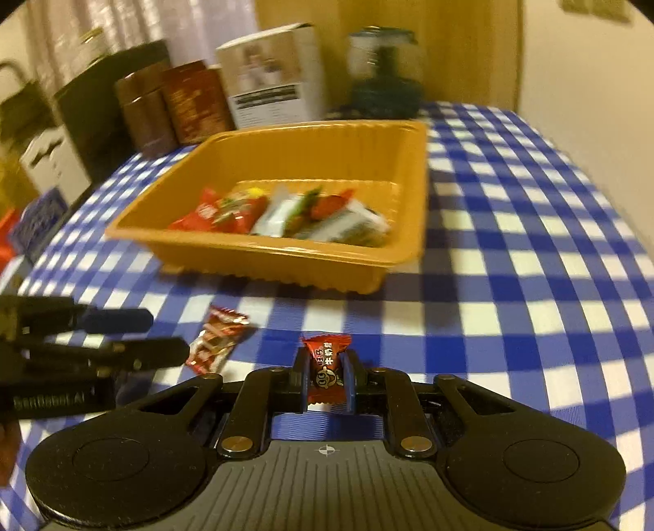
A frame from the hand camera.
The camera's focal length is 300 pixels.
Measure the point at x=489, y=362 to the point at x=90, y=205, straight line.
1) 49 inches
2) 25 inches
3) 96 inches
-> 2
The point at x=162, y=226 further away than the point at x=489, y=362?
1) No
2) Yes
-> 2
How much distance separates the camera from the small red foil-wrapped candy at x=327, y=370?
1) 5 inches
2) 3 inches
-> 1
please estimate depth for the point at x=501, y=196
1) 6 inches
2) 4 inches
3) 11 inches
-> 3
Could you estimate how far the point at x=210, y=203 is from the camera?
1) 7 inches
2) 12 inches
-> 2
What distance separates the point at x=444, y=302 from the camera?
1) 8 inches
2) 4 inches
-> 1
